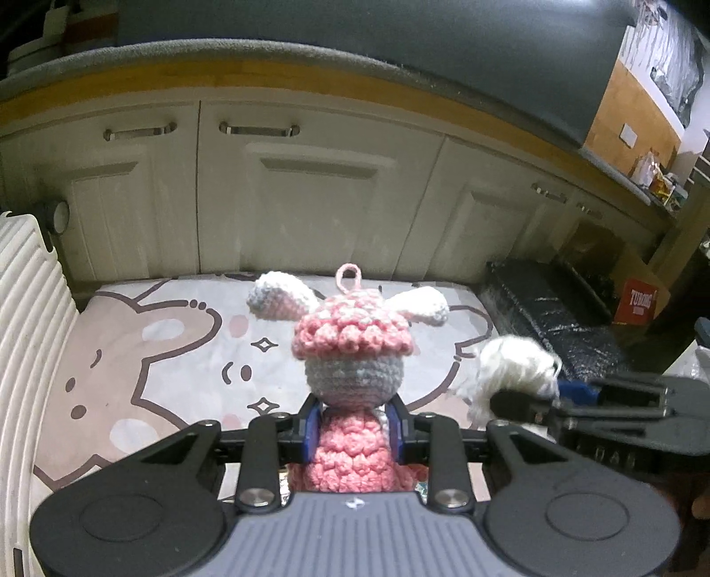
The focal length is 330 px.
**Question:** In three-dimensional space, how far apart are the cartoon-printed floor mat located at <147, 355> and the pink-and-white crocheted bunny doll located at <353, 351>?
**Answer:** about 37.4 cm

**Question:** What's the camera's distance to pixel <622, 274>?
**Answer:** about 71.8 cm

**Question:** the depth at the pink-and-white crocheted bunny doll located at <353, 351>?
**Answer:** about 12.3 cm

